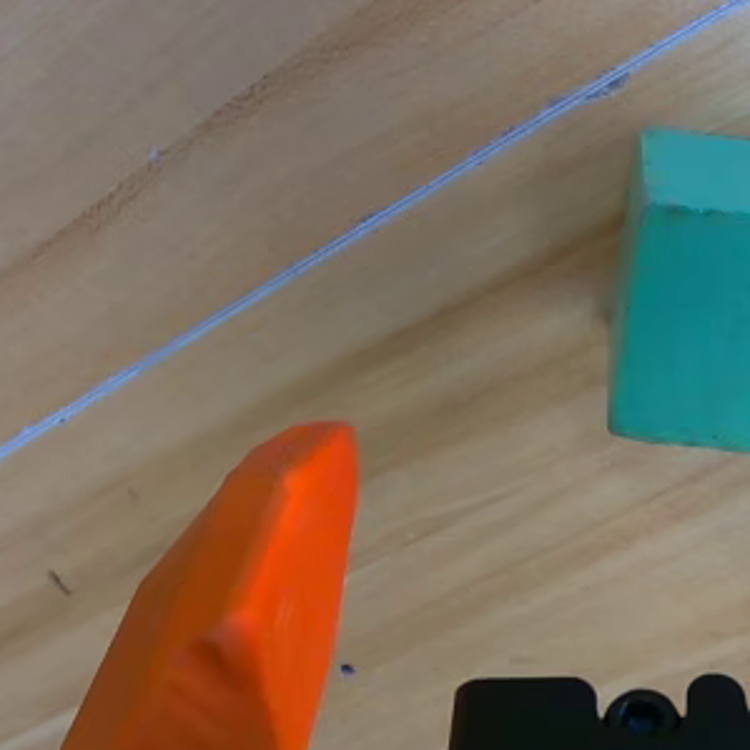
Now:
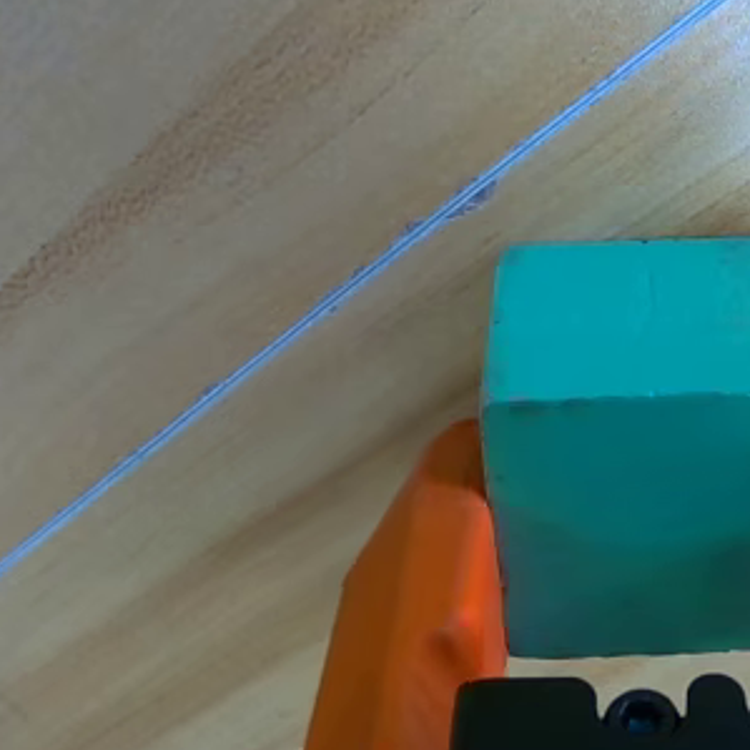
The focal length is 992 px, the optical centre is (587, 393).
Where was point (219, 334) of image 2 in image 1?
[385, 171]
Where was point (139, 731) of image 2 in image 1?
hidden
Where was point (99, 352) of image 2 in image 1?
[285, 173]
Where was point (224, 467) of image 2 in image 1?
[362, 290]
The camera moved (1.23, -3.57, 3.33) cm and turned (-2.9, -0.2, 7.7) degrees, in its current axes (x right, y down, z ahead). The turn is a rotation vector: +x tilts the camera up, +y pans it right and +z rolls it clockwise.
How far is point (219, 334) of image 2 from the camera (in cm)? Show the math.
In image 1: (385, 171)
Lens distortion: small
Corrected for the turn = (385, 171) rotated by (2.9, 0.2, -7.7) degrees = (355, 147)
Parallax in y = 147 - 334 = -187 px
Pixels from centre = 147 - 393 = -246 px
Depth = (focal length × move down - pixels from centre × move ahead) / parallax = (992 × (-3.57) - (-246) × 3.33) / (-187) = (-3541.44 - (-819.18)) / (-187) = -2722.26 / (-187) = 14.6 cm
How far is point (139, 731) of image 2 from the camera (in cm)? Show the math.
In image 1: hidden, so can't triangulate
Depth by eye ≈ 19.2 cm
